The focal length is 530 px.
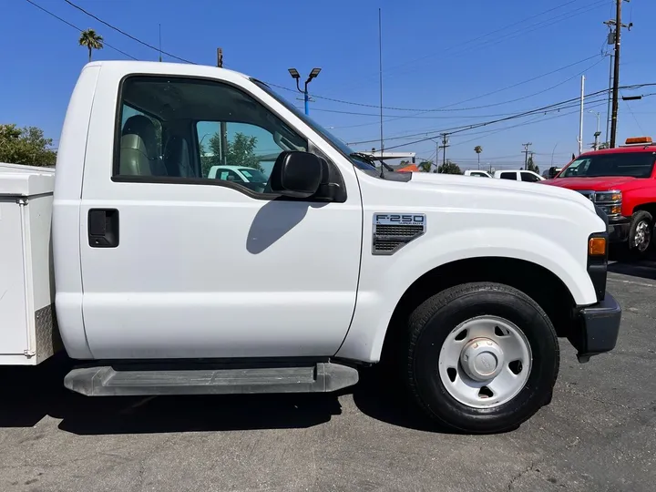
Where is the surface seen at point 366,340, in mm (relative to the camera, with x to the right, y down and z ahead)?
(212, 516, 2887)

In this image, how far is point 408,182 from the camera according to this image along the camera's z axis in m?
2.92

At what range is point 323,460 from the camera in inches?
111

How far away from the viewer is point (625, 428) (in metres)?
3.16

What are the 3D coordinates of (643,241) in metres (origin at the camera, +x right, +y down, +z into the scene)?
(5.37, -0.07, 8.97)

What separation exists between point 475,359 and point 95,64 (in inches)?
104

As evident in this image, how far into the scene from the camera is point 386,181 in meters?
2.85

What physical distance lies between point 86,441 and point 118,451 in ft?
0.85

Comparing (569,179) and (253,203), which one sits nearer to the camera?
(253,203)

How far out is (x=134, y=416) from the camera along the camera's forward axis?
3.34m

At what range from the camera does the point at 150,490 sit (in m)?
2.56

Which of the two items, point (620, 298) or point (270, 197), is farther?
point (620, 298)

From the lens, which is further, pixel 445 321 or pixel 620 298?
pixel 620 298

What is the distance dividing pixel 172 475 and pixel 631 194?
8519 mm

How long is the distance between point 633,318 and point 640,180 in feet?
14.2

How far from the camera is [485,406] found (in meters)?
3.04

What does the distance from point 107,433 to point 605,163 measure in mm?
9748

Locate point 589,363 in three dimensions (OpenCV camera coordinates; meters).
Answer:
(2.10, 0.94, 4.22)

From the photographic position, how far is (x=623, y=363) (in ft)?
13.9

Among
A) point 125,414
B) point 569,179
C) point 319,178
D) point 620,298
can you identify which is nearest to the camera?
point 319,178

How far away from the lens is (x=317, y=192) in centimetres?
274

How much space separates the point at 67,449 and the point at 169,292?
3.64 feet

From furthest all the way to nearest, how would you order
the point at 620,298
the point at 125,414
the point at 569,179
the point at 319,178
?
1. the point at 569,179
2. the point at 620,298
3. the point at 125,414
4. the point at 319,178
